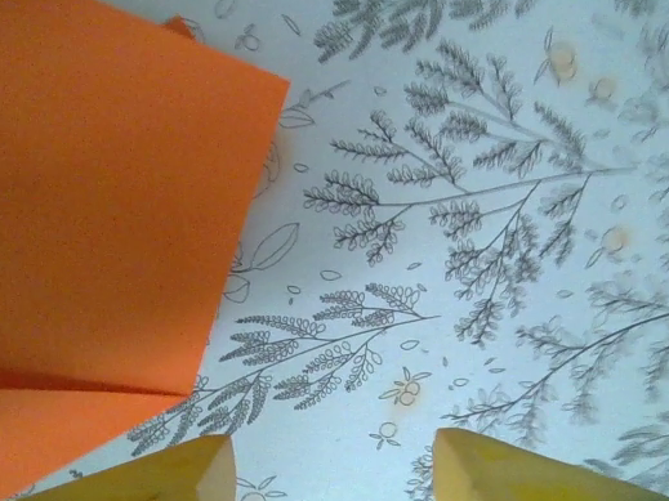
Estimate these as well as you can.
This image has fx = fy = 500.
- pixel [273, 276] depth (cm): 16.6
- pixel [378, 375] z distance from camera (cm): 17.2
- larger camera distance pixel [449, 475] or pixel [266, 254]: pixel [266, 254]
